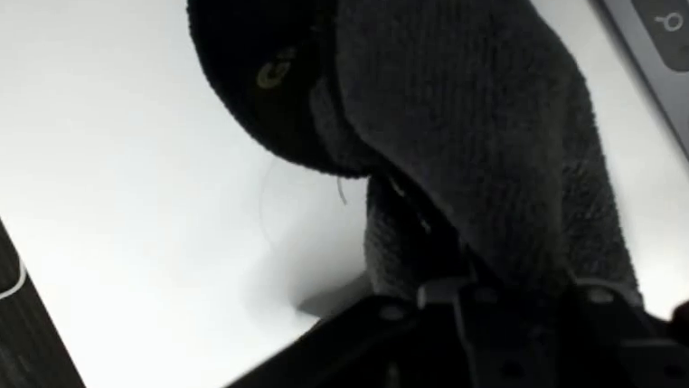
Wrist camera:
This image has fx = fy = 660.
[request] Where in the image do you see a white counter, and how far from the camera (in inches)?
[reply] column 102, row 156, 9 inches
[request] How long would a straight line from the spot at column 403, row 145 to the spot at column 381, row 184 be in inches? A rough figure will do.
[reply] It's about 1 inch.
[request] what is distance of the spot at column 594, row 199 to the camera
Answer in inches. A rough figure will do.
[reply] Roughly 6 inches.
